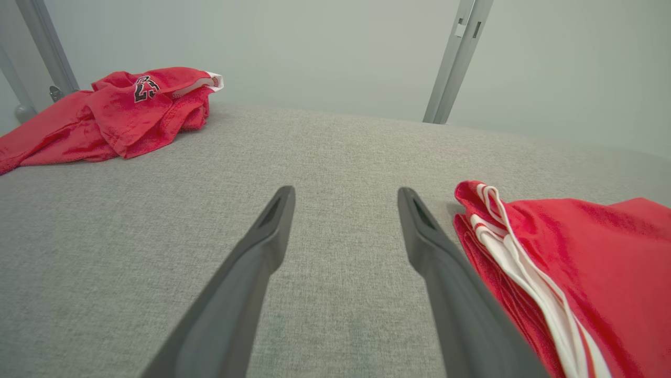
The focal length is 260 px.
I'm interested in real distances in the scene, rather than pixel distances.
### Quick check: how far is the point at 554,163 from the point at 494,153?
Around 8.7 cm.

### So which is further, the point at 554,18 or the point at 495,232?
The point at 554,18.

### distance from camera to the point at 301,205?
Around 22.6 cm.

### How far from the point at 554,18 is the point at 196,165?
Around 81.0 cm.

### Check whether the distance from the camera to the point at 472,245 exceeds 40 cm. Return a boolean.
False

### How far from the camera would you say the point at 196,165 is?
Around 25.8 cm.

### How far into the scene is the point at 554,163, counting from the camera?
Around 34.3 cm.

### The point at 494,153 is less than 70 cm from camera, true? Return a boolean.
True

